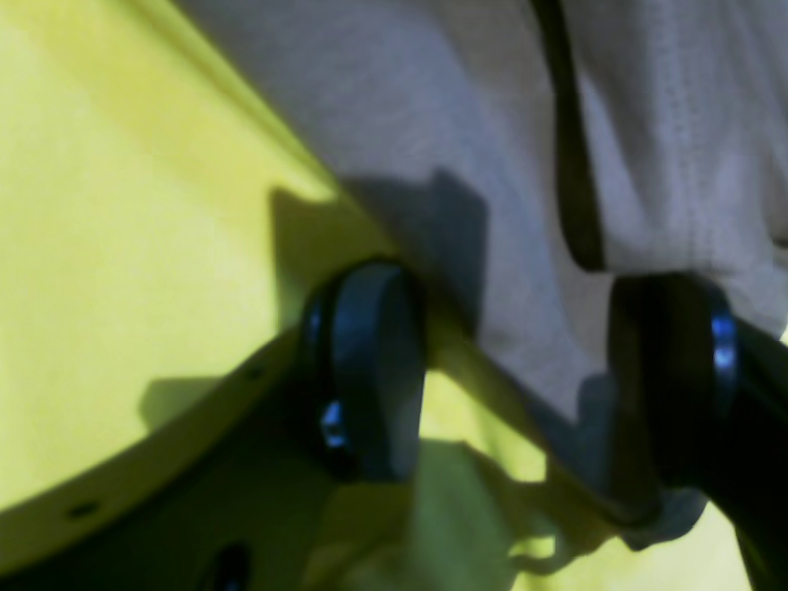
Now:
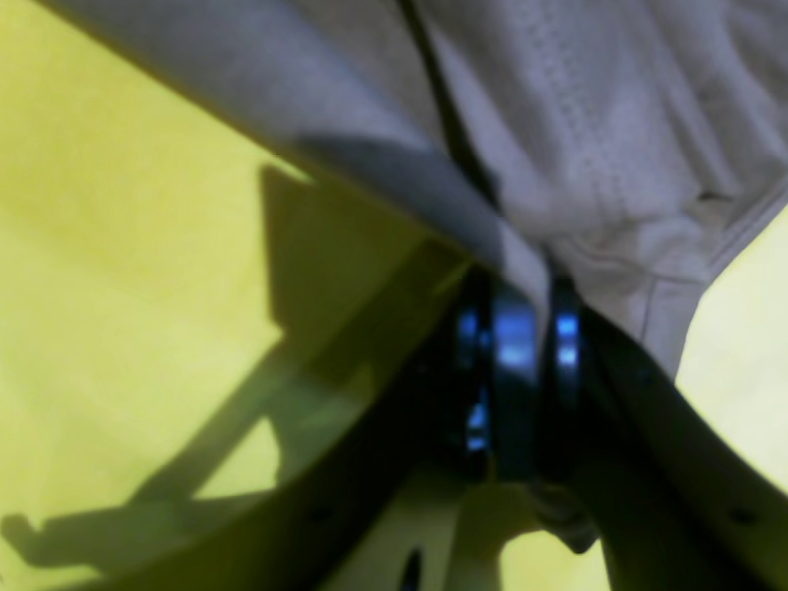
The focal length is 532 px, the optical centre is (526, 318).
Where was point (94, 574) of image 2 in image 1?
hidden
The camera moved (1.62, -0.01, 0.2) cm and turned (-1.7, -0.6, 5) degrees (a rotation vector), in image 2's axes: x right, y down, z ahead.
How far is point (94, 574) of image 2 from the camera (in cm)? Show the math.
Match in image 1: hidden, so can't triangulate
Depth by eye ≈ 11.5 cm
